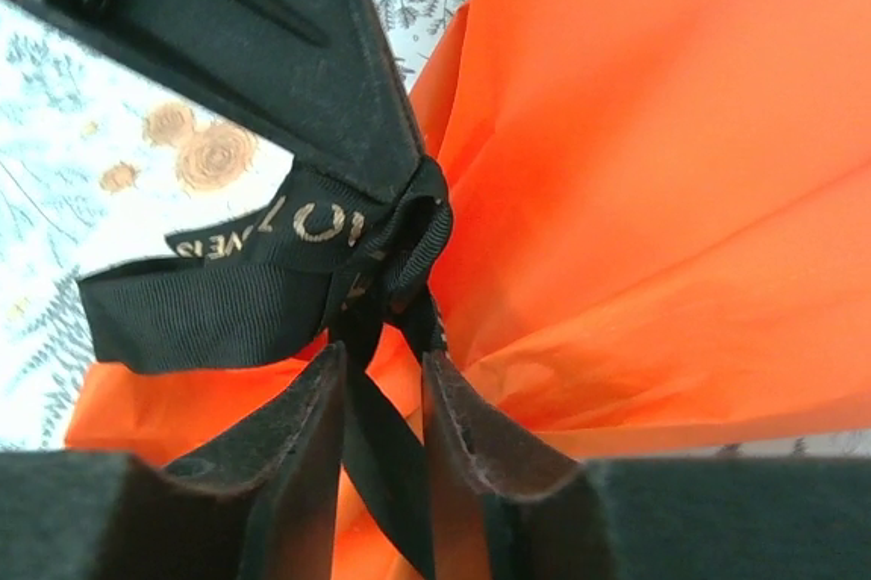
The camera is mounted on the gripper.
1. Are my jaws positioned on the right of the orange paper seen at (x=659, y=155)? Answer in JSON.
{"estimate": false}
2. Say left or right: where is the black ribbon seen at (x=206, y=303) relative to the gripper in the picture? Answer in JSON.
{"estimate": "left"}
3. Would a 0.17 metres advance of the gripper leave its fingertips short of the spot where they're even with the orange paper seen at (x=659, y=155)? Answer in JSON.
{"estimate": false}
